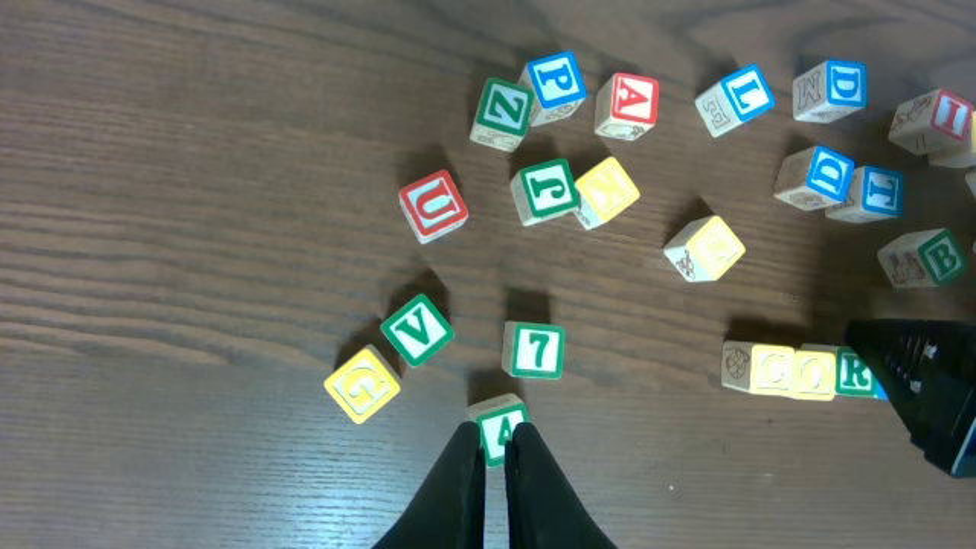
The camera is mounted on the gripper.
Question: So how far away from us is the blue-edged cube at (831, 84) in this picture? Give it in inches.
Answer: 12.7 in

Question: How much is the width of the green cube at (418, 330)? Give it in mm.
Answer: 30 mm

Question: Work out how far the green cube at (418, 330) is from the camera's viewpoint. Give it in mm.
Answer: 271 mm

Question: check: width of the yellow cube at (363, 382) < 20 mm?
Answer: No

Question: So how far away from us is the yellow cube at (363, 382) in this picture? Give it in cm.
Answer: 26.5 cm

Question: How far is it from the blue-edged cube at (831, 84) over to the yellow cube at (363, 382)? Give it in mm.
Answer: 349 mm

